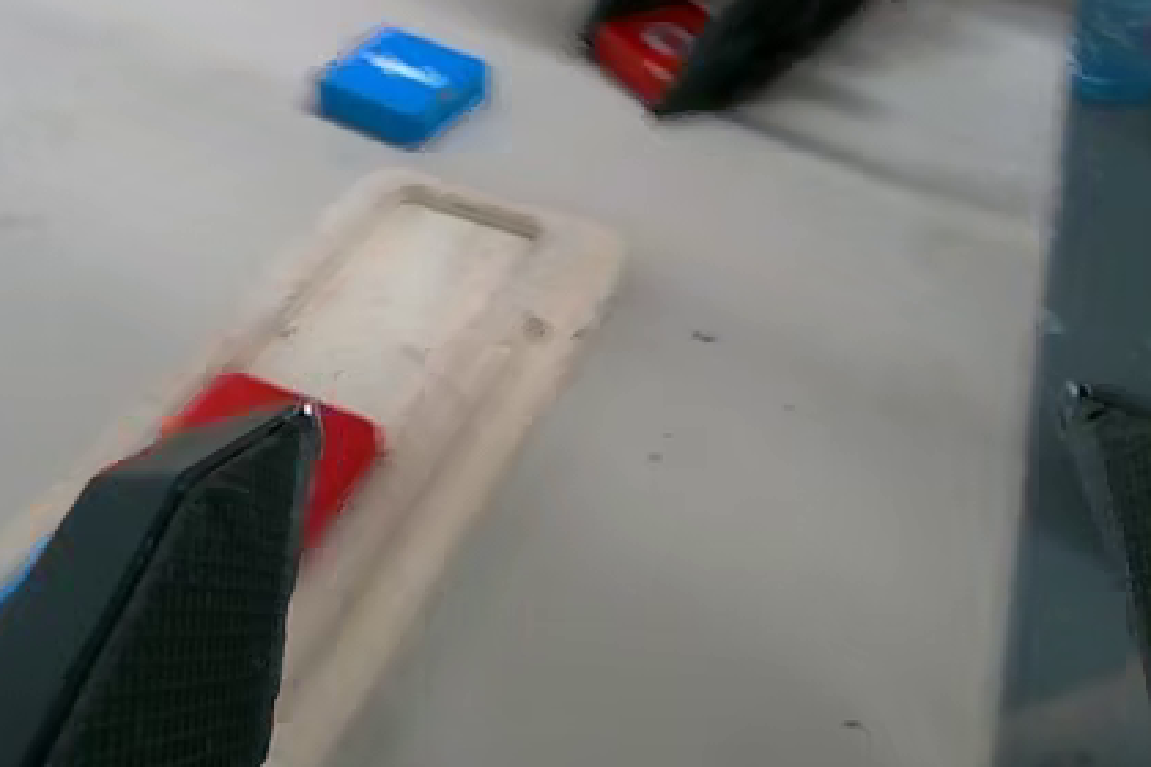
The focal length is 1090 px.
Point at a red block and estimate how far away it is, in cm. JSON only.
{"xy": [639, 50], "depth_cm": 26.8}
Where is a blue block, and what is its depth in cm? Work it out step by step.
Location: (401, 86)
Endpoints: (331, 63), (465, 112)
Apparent span = √((465 − 331)² + (112 − 63)²) = 143 px
Actual span ≈ 3.2 cm
Depth = focal length × actual span ÷ apparent span = 1090 × 3.2 ÷ 143 = 24.4 cm
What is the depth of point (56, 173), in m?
0.224
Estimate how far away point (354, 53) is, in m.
0.251
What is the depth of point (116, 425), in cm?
17.7
